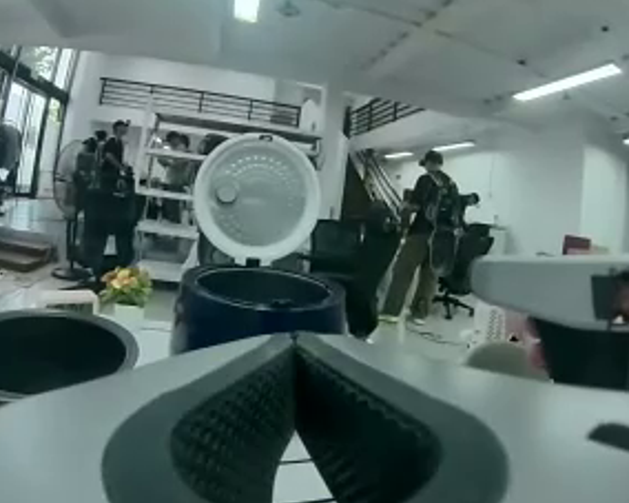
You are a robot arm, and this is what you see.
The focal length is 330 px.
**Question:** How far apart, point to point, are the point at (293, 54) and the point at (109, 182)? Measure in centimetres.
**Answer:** 268.5 centimetres

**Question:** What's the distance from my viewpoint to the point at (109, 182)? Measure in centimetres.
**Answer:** 232.7 centimetres

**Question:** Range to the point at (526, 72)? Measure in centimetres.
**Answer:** 325.3 centimetres

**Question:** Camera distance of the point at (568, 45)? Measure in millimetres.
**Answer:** 2485 millimetres

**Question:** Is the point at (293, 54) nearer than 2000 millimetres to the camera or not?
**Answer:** No

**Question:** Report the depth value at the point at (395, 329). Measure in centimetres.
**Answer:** 331.8 centimetres

